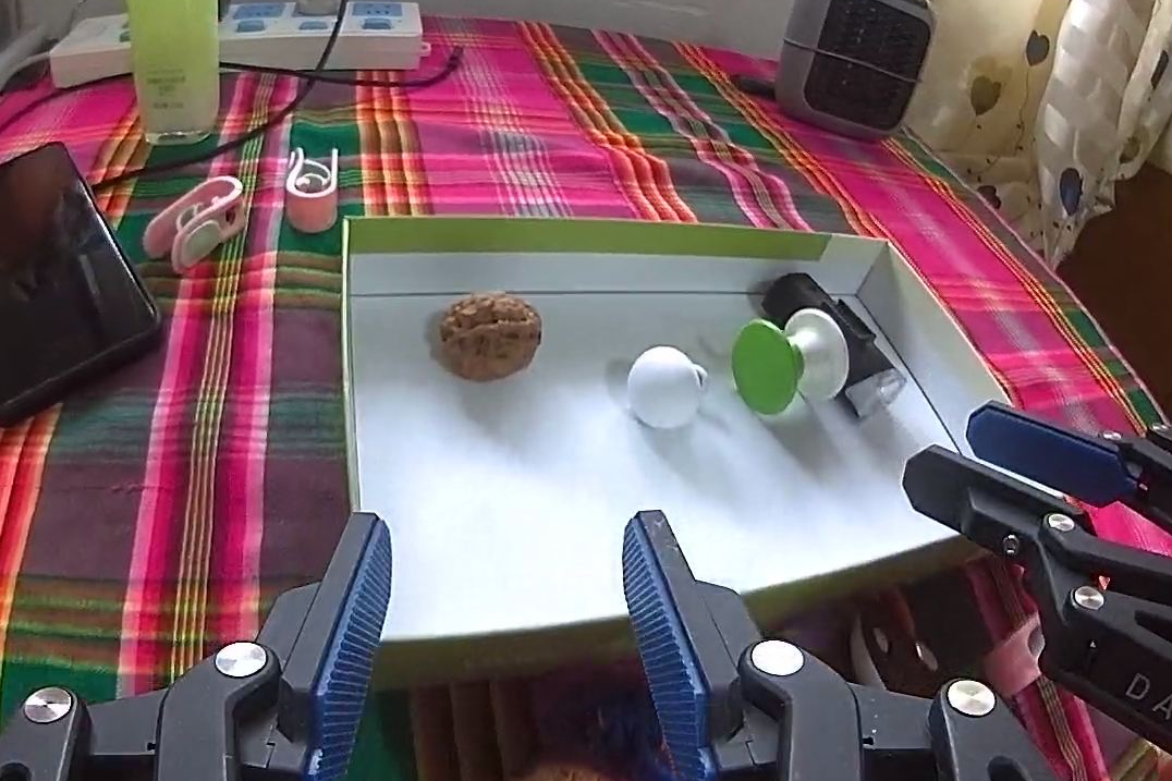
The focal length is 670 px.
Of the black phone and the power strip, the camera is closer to the black phone.
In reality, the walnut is 35 mm wide.
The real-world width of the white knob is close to 26 mm.
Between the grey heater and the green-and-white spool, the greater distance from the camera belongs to the grey heater.
